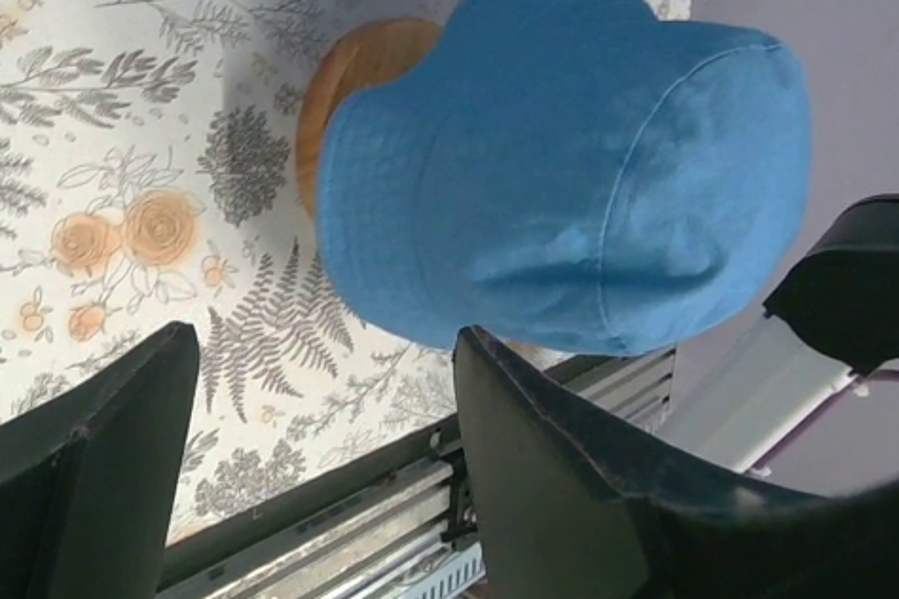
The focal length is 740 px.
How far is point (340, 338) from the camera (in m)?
0.47
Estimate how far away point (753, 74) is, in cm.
28.7
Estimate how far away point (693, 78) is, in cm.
27.9
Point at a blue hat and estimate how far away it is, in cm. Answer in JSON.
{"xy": [577, 181], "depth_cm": 28.2}
